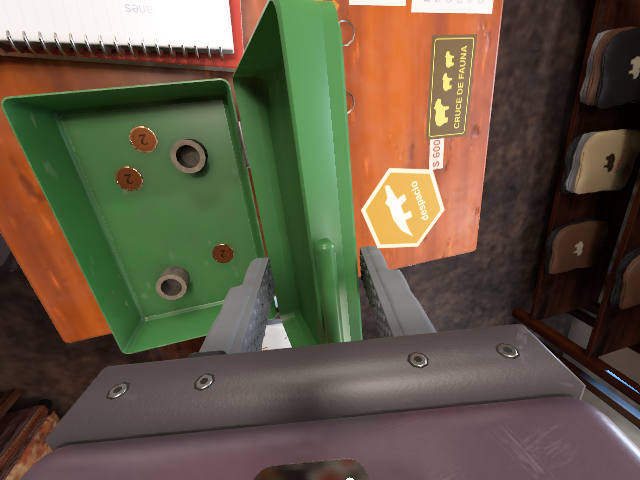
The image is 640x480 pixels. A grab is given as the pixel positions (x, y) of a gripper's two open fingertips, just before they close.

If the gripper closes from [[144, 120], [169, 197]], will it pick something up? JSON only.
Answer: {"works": false, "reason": "misses"}

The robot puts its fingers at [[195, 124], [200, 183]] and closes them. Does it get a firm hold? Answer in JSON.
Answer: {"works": true}

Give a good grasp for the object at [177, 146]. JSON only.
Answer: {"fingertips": [[175, 129], [206, 178]]}

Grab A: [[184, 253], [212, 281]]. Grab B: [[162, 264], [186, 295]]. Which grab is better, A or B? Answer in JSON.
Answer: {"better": "B", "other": "misses"}

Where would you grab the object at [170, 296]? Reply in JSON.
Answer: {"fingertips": [[149, 271], [197, 287]]}

